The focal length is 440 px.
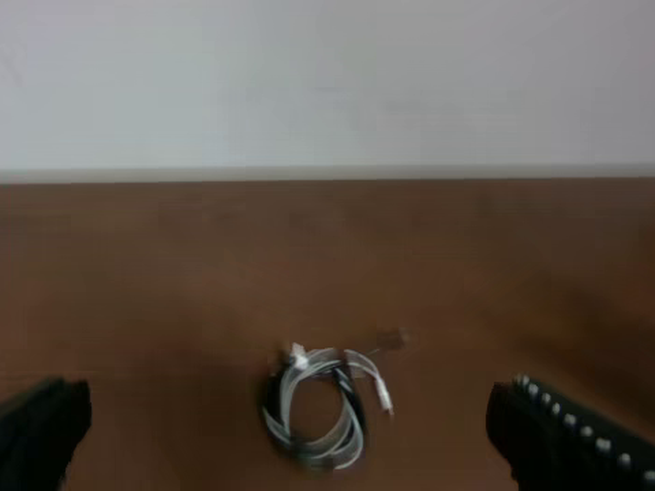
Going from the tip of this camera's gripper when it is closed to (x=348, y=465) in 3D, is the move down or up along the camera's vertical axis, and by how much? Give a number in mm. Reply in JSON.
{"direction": "down", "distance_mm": 180}

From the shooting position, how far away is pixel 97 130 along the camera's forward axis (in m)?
0.604

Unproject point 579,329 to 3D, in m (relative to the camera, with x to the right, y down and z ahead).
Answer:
(0.328, 0.110, 0.605)

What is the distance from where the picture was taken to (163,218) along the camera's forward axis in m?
0.615

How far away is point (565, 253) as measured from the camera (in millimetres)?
709

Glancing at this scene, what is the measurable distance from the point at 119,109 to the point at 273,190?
25.0cm

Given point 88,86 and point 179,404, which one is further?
point 88,86

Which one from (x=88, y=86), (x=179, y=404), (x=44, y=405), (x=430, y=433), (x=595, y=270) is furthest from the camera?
(x=595, y=270)

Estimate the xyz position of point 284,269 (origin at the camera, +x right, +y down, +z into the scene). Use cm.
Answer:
(-5.8, 3.2, 58.9)

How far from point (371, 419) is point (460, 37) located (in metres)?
0.524

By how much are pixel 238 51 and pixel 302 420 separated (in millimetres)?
463

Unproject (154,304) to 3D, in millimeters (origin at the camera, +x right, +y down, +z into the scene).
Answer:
(-207, 71, 515)

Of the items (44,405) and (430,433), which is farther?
(430,433)

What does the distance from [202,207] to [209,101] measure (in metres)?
0.152

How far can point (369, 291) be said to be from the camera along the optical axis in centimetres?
58.8

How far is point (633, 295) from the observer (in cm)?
66.9

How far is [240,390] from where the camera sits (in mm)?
463

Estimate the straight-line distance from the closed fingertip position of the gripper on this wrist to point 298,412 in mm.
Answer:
390

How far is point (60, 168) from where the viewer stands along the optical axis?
2.071 ft

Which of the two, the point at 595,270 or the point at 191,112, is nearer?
the point at 191,112

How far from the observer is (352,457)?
1.429 feet

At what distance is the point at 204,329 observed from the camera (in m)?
0.505

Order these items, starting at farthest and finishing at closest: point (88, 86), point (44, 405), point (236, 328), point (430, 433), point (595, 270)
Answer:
1. point (595, 270)
2. point (88, 86)
3. point (236, 328)
4. point (430, 433)
5. point (44, 405)

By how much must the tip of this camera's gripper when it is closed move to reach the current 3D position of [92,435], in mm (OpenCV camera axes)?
(-216, 148, 308)

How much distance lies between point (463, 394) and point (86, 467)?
0.392 meters

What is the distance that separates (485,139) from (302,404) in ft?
1.804

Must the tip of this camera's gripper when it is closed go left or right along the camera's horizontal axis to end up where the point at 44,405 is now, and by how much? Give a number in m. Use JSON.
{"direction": "left", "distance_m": 0.045}
